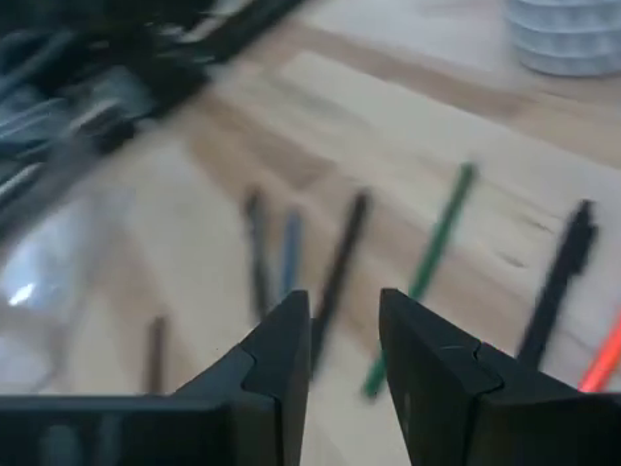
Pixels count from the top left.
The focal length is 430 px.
**Would you say the green pencil @ (436, 247) is to the right of my fingertips? True or false?**
true

**State whether the black pen @ (583, 230) appears to the right or left of the fingertips in the image.**
right

